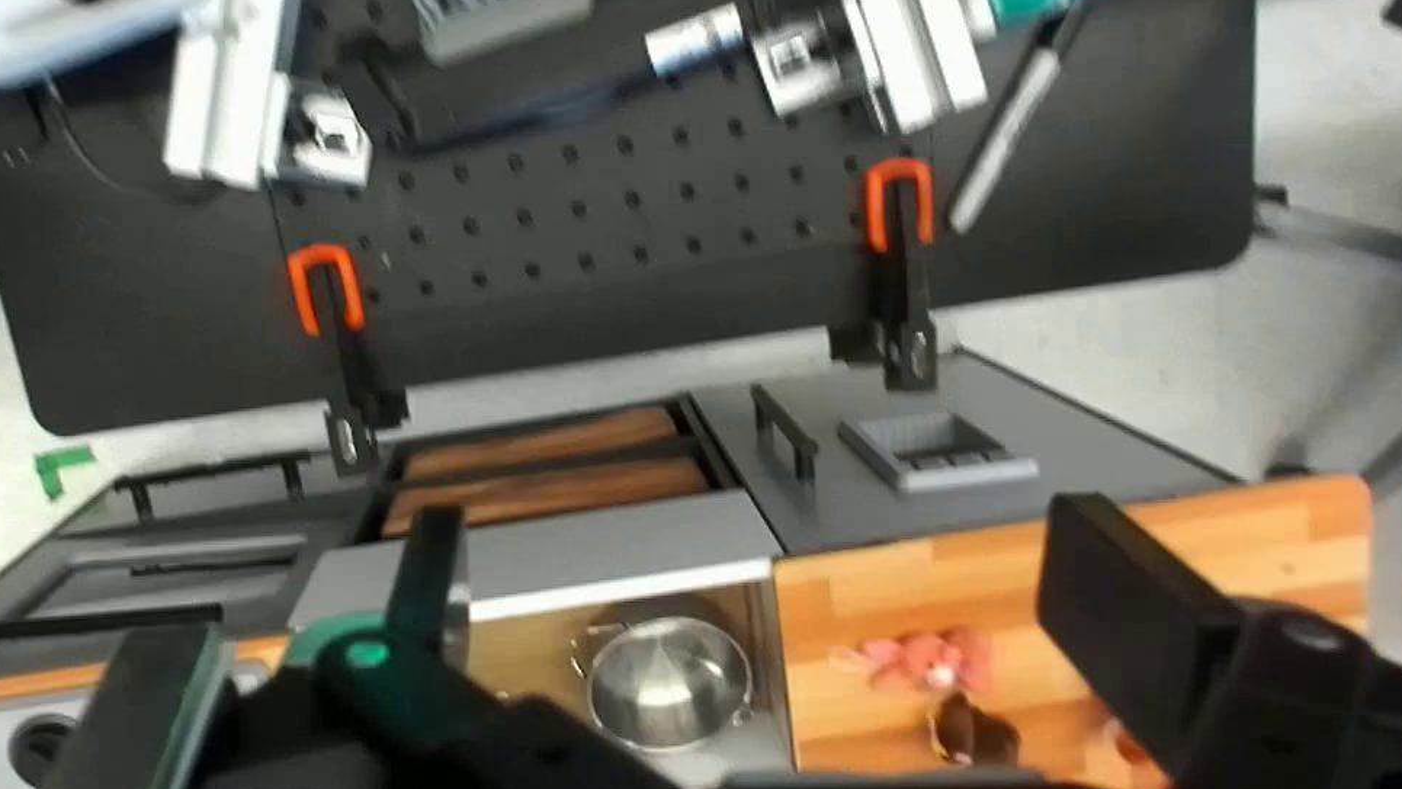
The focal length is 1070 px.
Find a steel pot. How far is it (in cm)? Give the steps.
Pixel: (667, 673)
Edges: (589, 693), (751, 673)
Apparent size = √((751 - 589)² + (693 - 673)²) = 163 px
True size ≈ 12.2 cm
Distance from the camera = focal length × true size / apparent size = 1070 × 12.2 / 163 = 80.1 cm
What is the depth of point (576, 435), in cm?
122.7
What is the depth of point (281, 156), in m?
0.49
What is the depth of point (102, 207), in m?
0.52
